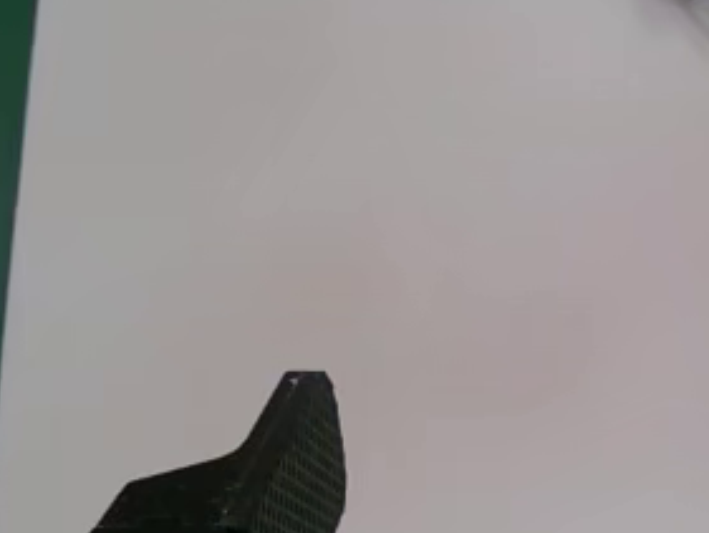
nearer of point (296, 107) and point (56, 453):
point (56, 453)
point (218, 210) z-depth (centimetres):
41
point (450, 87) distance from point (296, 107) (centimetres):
6
